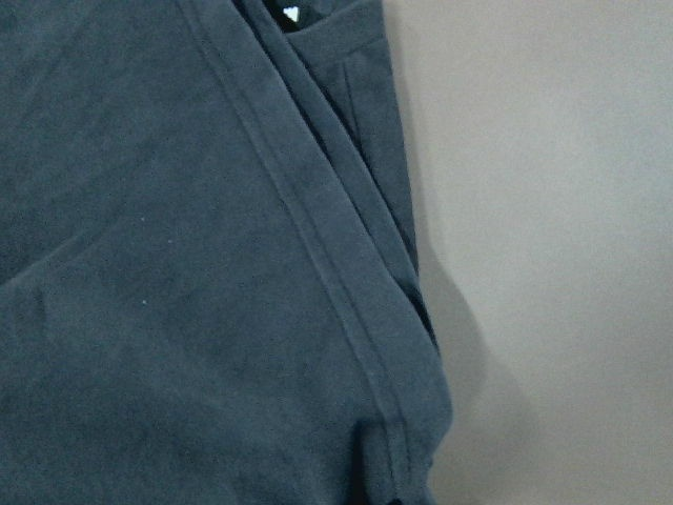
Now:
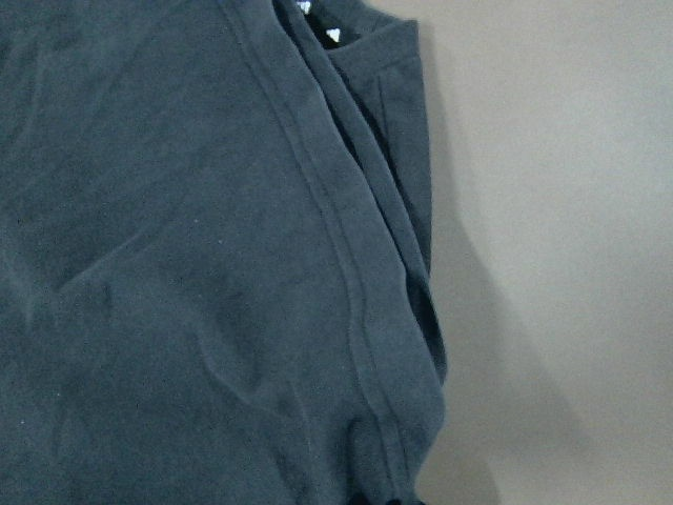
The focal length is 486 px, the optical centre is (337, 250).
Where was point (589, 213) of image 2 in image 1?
[558, 237]
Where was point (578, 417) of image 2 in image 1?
[551, 461]
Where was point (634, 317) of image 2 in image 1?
[609, 350]
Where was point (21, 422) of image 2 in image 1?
out of view
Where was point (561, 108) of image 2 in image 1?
[527, 125]
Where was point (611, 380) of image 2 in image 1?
[585, 420]
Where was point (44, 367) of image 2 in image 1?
out of view
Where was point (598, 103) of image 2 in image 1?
[567, 120]
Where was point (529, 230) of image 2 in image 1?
[495, 256]
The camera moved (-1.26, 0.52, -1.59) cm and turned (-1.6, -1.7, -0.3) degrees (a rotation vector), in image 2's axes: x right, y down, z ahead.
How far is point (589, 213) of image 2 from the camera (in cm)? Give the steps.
In image 1: (558, 237)
Lens distortion: small
Without the rotation = (558, 237) rotated by (1.6, 1.7, 0.3) degrees = (576, 224)
Parallax in x = 576 - 589 = -13 px
Pixels from centre = 576 - 337 = 239 px
Depth = (focal length × move right - pixels from centre × move ahead) / parallax = (486 × (-1.26) - 239 × (-1.59)) / (-13) = (-612.36 - (-380.01)) / (-13) = -232.35 / (-13) = 17.9 cm
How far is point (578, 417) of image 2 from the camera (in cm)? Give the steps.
In image 1: (551, 461)
Lens distortion: small
Without the rotation = (551, 461) rotated by (1.6, 1.7, 0.3) degrees = (565, 449)
Parallax in y = 449 - 417 = 32 px
Pixels from centre = 449 - 250 = 199 px
Depth = (focal length × move down - pixels from centre × move ahead) / parallax = (486 × 0.52 - 199 × (-1.59)) / 32 = (252.72 - (-316.41)) / 32 = 569.13 / 32 = 17.8 cm
